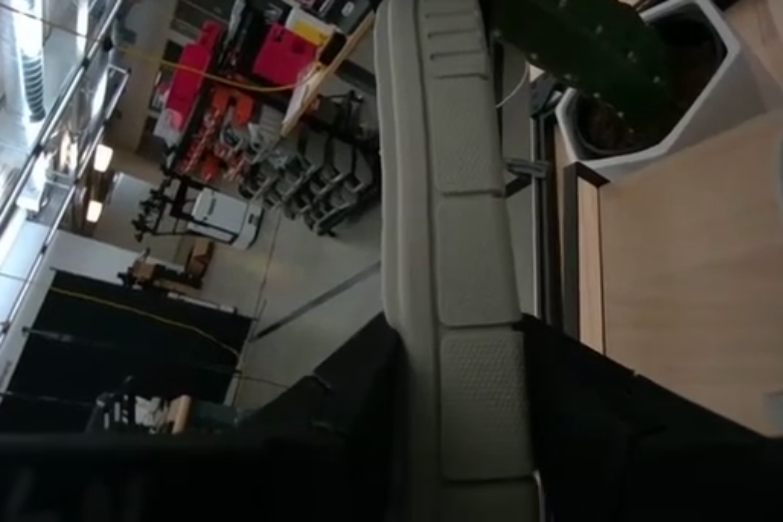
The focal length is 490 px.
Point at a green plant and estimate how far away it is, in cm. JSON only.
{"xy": [582, 35], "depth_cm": 30.3}
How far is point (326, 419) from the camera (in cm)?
6.1
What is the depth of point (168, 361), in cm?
417.0
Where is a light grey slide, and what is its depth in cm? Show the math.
Position in the image: (447, 248)
Opposite edges: (383, 256), (510, 244)
Apparent span = √((510 - 383)² + (256 - 244)²) = 128 px
True span ≈ 2.5 cm
Distance from the camera = focal length × true span / apparent span = 490 × 2.5 / 128 = 9.6 cm
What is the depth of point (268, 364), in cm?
416.4
